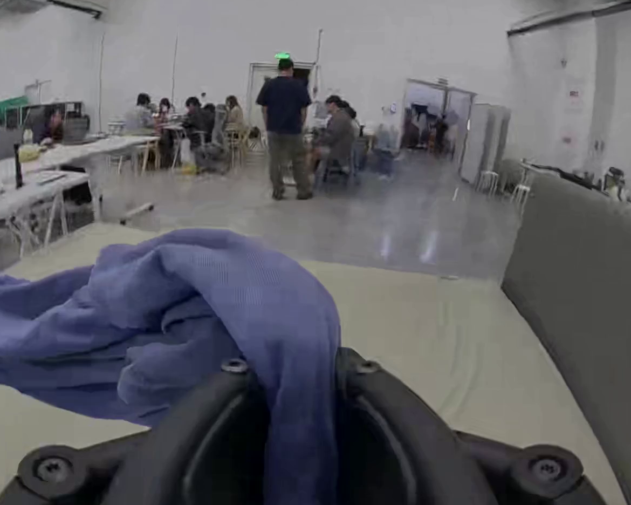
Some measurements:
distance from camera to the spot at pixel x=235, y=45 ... 571 centimetres
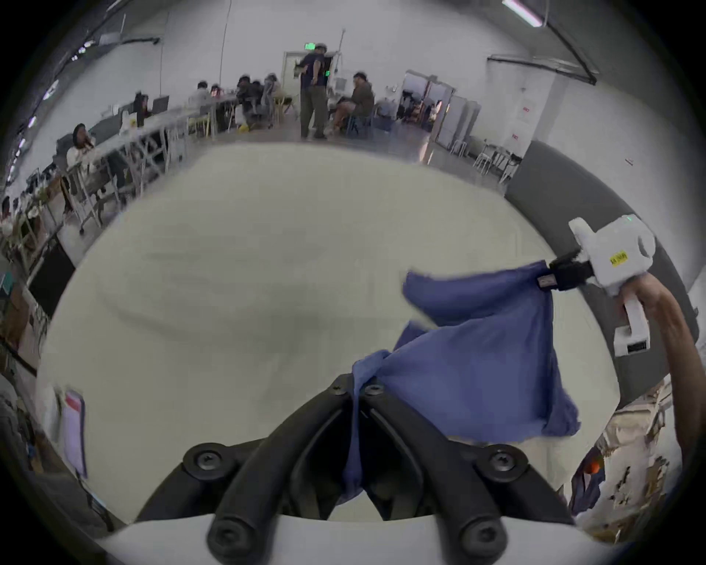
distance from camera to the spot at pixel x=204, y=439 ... 18 centimetres
